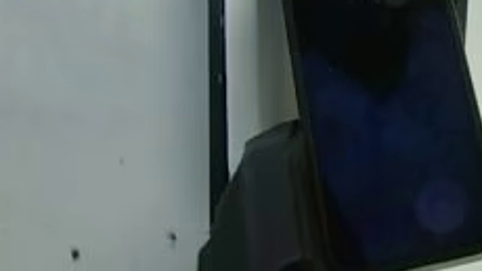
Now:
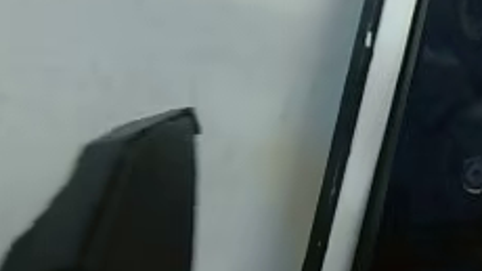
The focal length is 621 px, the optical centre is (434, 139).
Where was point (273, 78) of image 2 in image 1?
out of view
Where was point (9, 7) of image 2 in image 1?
out of view
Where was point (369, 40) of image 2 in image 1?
out of view
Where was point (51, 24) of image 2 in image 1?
out of view
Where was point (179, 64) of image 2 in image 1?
out of view
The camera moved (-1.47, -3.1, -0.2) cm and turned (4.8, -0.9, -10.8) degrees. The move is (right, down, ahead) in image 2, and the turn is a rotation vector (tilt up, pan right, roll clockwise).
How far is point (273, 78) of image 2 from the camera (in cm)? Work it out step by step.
Same point in image 1: out of view, so can't triangulate
Depth ≈ 14.3 cm
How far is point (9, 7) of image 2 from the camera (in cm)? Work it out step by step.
Same point in image 1: out of view, so can't triangulate
Depth ≈ 13.3 cm
